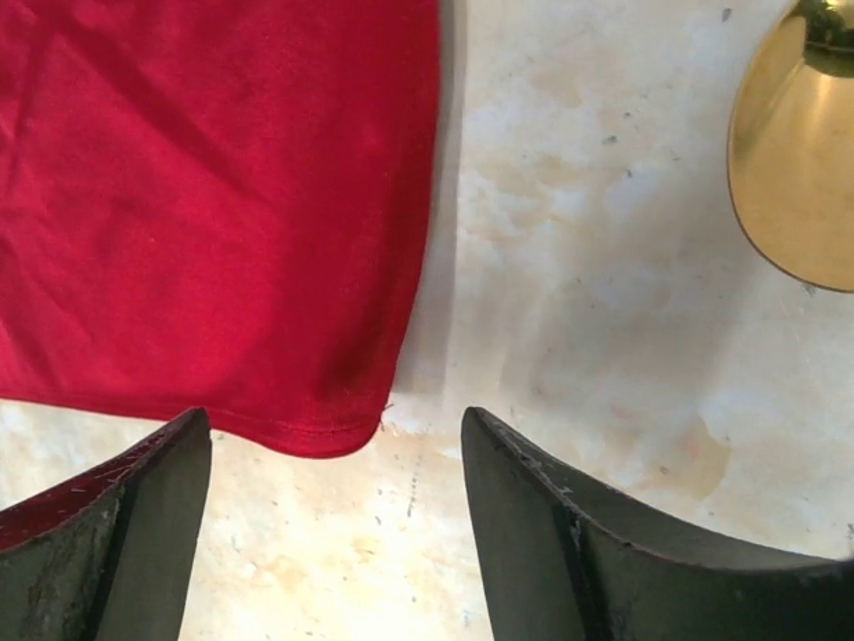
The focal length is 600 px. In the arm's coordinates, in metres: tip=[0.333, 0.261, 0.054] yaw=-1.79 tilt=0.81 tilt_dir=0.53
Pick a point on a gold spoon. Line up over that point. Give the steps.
Gold spoon: pixel (833, 123)
Spot straight below the gripper: (410, 374)
Gap right in the image ≈ 0.086 m
Gap up in the image ≈ 0.069 m
Image right, in the arm's axes = (cos(yaw), sin(yaw)) = (cos(-1.79), sin(-1.79)) = (-0.217, -0.976)
Image up, in the arm's axes = (-sin(yaw), cos(yaw)) = (0.976, -0.217)
Move = gap right × image right + gap up × image up = 0.086 × (-0.217, -0.976) + 0.069 × (0.976, -0.217) = (0.049, -0.099) m
New position = tip + move = (0.333, 0.261) + (0.049, -0.099) = (0.382, 0.162) m
Distance to move = √(0.049² + (-0.099)²) = 0.110 m
Lined up to begin with (within 0.02 m)? 0.110 ≥ 0.02, so no
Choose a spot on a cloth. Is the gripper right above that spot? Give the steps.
Cloth: pixel (125, 173)
Spot straight below the gripper: (410, 374)
Gap right in the image ≈ -0.120 m
Gap up in the image ≈ 0.053 m
Image right, in the arm's axes = (cos(yaw), sin(yaw)) = (cos(-1.79), sin(-1.79)) = (-0.217, -0.976)
Image up, in the arm's axes = (-sin(yaw), cos(yaw)) = (0.976, -0.217)
Move = gap right × image right + gap up × image up = -0.120 × (-0.217, -0.976) + 0.053 × (0.976, -0.217) = (0.078, 0.106) m
New position = tip + move = (0.333, 0.261) + (0.078, 0.106) = (0.411, 0.367) m
Distance to move = √(0.078² + 0.106²) = 0.132 m
Lined up (within 0.02 m)? 0.132 ≥ 0.02, so no
